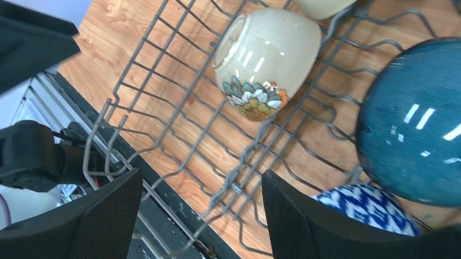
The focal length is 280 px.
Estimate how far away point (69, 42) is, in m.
0.20
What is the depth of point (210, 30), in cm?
38.5
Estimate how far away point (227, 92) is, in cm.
26.7
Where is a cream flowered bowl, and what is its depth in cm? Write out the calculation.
Location: (267, 49)
Opposite edges: (232, 104), (295, 13)
Span in the image = √((295 − 232)² + (104 − 13)²) = 111 px
True span ≈ 9.8 cm
Distance from the camera = focal length × true span ÷ span in the image = 280 × 9.8 ÷ 111 = 24.7 cm
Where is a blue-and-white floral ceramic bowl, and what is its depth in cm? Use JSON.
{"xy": [362, 201], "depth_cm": 20.2}
